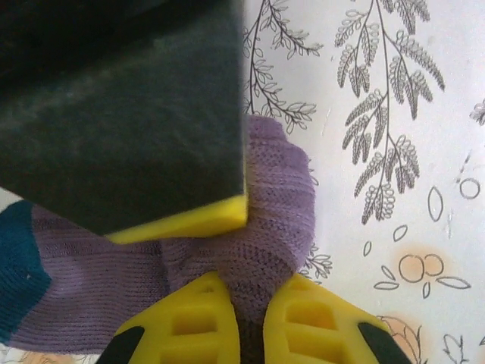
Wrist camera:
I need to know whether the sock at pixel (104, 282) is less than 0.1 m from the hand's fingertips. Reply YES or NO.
YES.
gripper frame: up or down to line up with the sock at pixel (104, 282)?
Down.
